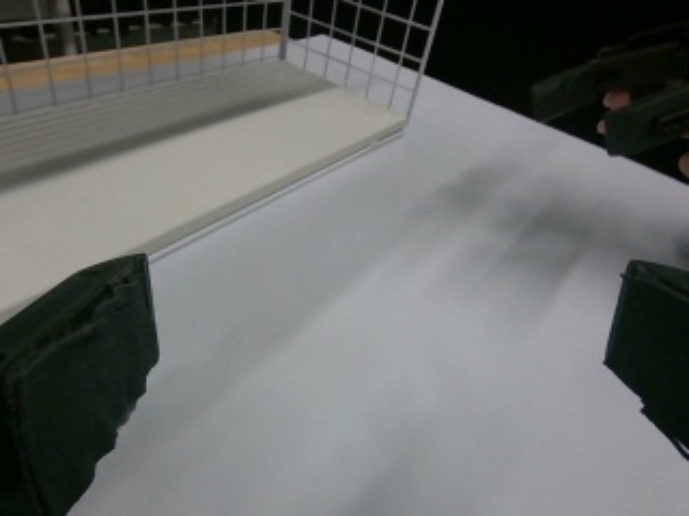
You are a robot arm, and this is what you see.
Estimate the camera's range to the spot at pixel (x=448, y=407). From the viewpoint of this photo, the spot at pixel (x=448, y=407) is 20.8 centimeters away.
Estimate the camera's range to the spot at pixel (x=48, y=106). From the viewpoint of this photo, the spot at pixel (x=48, y=106) is 31.4 centimeters away.
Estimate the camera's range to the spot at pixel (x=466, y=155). From the viewpoint of this photo, the spot at pixel (x=466, y=155) is 41.9 centimeters away.
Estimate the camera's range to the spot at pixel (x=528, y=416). From the viewpoint of this photo, the spot at pixel (x=528, y=416) is 21.3 centimeters away.
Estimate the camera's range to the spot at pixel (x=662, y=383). From the viewpoint of this photo, the spot at pixel (x=662, y=383) is 7.6 centimeters away.
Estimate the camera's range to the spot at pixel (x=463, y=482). From the viewpoint of this photo, the spot at pixel (x=463, y=482) is 18.2 centimeters away.
